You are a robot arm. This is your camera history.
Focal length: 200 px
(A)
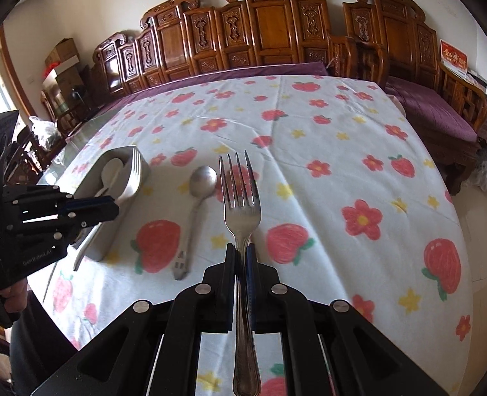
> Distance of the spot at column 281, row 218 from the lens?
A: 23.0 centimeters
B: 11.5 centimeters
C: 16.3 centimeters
A
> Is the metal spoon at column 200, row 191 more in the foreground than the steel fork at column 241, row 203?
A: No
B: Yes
A
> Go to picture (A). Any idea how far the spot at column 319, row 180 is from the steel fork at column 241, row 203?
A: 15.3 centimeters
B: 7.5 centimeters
A
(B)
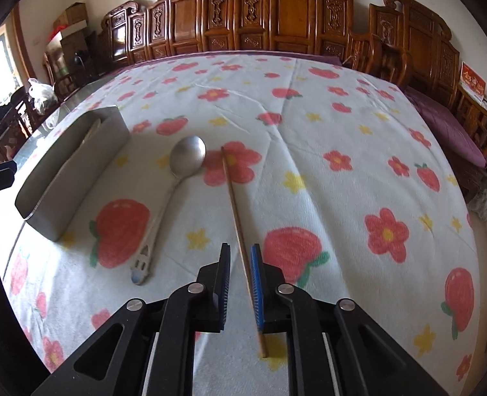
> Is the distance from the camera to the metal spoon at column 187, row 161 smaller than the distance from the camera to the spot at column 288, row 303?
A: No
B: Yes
A
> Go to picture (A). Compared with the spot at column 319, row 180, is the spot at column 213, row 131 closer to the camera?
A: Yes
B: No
B
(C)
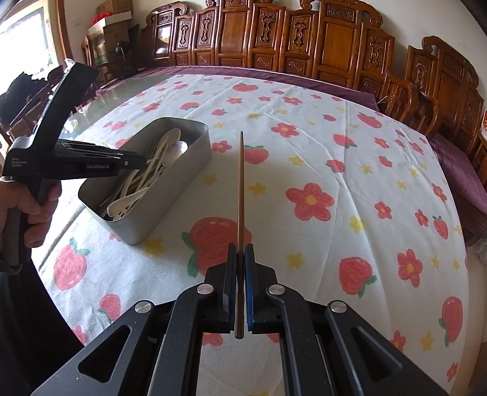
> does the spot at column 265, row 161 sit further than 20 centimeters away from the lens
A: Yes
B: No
A
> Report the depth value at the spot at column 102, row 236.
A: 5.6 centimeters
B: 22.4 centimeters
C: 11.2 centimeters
B
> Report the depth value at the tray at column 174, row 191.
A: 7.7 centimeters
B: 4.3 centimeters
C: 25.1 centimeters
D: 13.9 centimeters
C
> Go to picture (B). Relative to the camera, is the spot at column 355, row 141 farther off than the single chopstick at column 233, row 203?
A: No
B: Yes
B
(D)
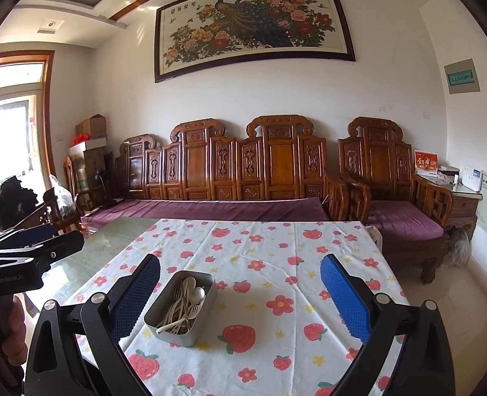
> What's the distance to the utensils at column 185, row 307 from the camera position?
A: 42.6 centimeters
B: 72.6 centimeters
A
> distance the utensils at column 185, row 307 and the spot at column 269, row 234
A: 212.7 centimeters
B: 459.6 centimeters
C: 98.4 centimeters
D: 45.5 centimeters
D
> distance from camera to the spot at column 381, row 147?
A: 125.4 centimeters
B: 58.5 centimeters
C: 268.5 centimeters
A
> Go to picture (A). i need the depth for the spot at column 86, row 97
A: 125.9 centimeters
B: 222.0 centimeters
A
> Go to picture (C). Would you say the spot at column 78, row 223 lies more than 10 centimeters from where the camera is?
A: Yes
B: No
A
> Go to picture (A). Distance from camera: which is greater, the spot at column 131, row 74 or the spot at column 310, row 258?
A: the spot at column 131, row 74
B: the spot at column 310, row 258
A
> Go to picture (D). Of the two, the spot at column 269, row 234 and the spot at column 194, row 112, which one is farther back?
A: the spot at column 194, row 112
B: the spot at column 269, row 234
A
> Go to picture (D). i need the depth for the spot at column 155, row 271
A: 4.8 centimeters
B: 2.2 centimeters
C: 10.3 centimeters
C
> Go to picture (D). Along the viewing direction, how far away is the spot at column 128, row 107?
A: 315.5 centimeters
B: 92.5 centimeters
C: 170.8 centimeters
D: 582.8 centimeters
C
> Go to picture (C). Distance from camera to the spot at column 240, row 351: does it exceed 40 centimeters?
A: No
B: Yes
A
